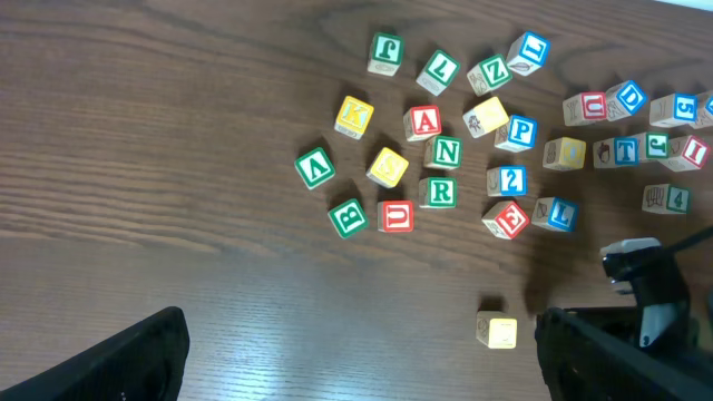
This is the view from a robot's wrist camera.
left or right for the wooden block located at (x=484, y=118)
right
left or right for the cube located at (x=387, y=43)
right
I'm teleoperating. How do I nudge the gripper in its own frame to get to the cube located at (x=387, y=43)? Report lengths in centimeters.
right: 2.8 cm, up: 5.4 cm and forward: 32.9 cm
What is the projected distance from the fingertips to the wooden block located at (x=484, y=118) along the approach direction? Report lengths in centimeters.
30.7 cm
